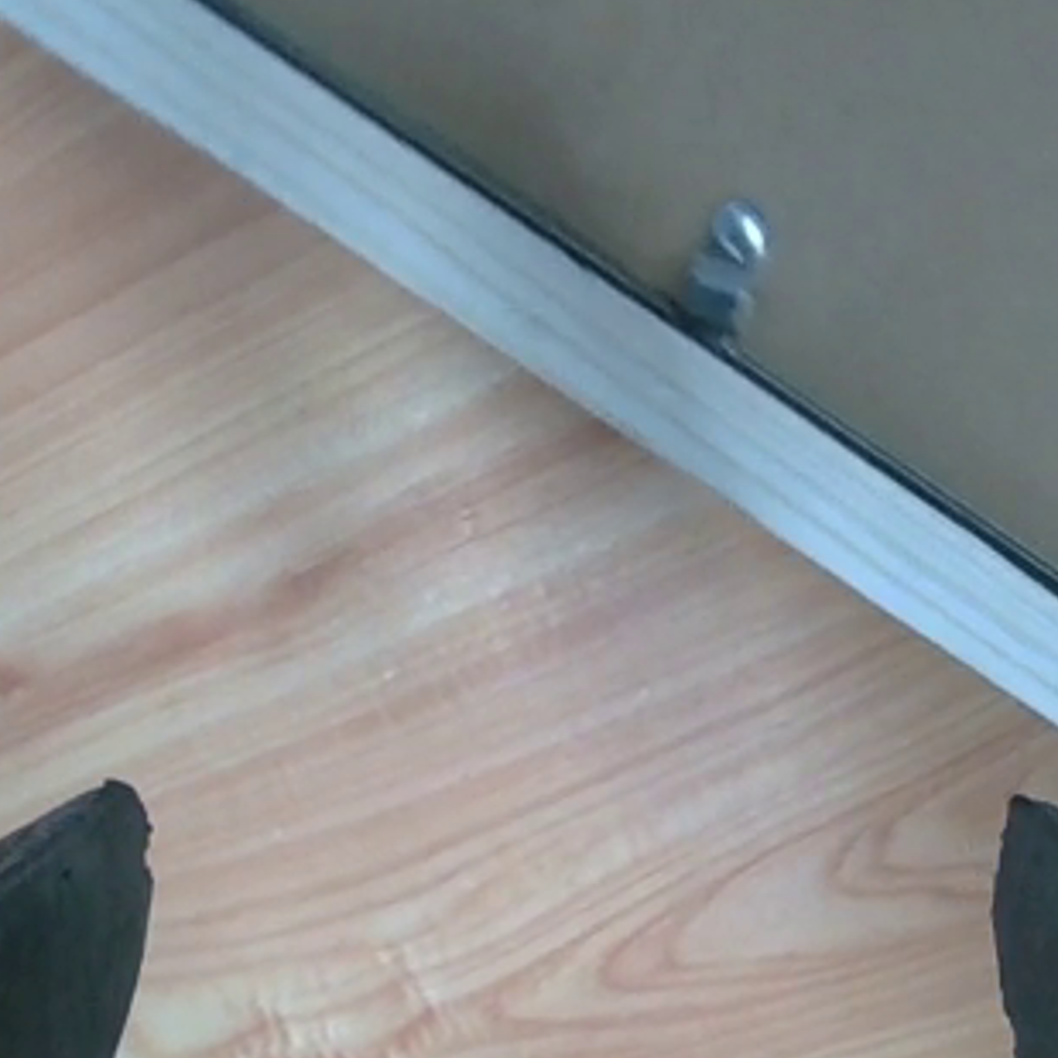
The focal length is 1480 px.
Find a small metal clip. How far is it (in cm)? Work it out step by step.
Pixel: (727, 261)
Endpoints: (703, 338), (747, 205)
Size in pixels = √((747 − 703)² + (338 − 205)²) = 140 px
True size ≈ 1.8 cm
Depth = focal length × true size ÷ size in pixels = 1480 × 1.8 ÷ 140 = 19.0 cm
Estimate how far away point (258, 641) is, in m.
0.23
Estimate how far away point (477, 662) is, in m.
0.23
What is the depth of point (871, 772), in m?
0.23
